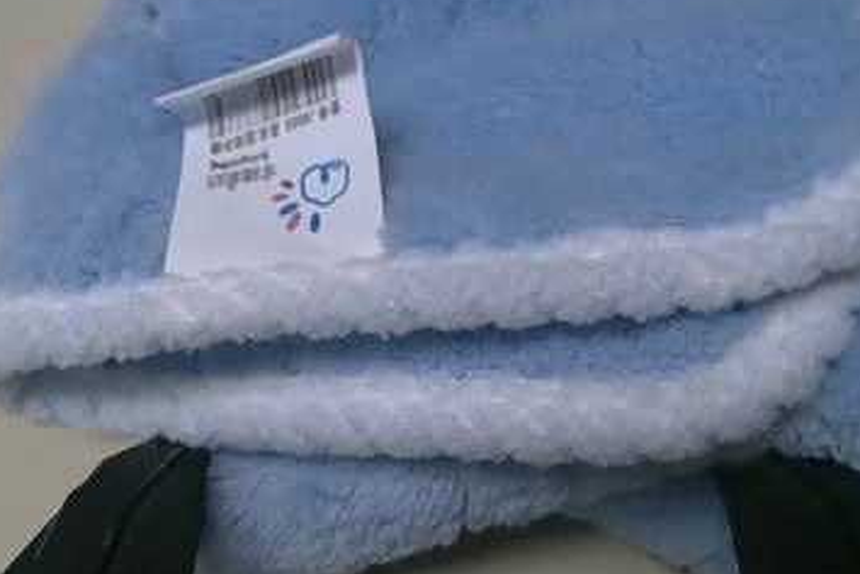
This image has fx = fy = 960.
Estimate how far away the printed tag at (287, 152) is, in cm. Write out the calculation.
Physical size ≈ 2.5 cm
Endpoints: (184, 164), (374, 143)
Size in the image = √((374 − 184)² + (164 − 143)²) = 191 px
Distance = focal length × physical size ÷ size in the image = 960 × 2.5 ÷ 191 = 12.6 cm
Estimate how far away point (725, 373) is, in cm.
10.2
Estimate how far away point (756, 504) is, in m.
0.111
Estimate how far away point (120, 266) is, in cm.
11.5
